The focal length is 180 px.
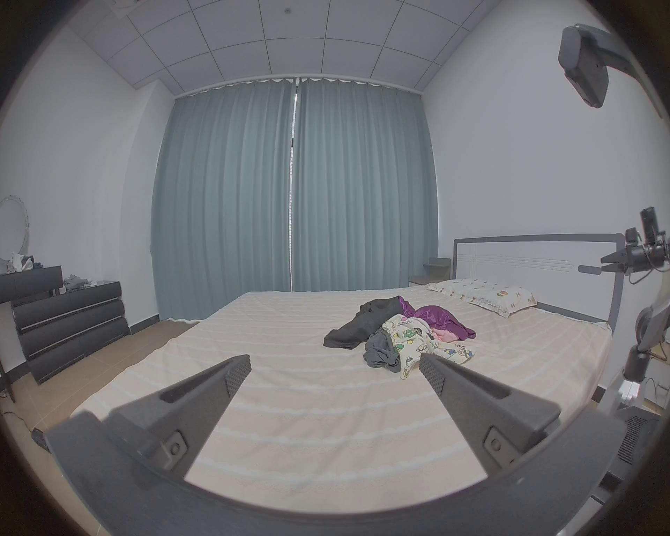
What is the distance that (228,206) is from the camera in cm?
162.0

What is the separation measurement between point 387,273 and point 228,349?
164.8 centimetres

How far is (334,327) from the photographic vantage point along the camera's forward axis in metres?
0.78

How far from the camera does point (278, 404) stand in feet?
1.08

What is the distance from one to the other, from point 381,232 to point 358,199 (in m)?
0.41

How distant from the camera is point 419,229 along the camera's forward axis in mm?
1896

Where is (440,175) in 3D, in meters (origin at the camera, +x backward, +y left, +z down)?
(-1.738, -1.213, -1.047)

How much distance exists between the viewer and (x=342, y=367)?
487 millimetres

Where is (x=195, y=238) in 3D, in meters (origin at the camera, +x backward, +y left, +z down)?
(-1.625, 1.470, -0.315)

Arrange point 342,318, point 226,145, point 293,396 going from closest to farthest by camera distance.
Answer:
point 293,396 → point 342,318 → point 226,145

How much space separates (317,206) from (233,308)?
1197 mm

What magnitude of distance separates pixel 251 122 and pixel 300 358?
7.445 ft

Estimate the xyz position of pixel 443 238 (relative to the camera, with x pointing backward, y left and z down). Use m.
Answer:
(-1.827, -1.217, -0.328)

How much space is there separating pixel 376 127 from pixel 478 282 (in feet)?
6.24

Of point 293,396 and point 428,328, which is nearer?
point 293,396

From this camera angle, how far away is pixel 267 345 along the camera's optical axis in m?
0.61

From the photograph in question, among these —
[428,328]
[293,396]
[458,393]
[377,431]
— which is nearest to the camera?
[458,393]

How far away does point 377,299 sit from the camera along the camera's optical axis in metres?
0.86

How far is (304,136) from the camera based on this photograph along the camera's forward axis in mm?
1626

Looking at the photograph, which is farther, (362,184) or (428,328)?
(362,184)

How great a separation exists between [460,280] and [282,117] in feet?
7.72

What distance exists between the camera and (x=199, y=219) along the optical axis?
160.6cm

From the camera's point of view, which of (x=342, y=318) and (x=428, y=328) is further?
(x=342, y=318)
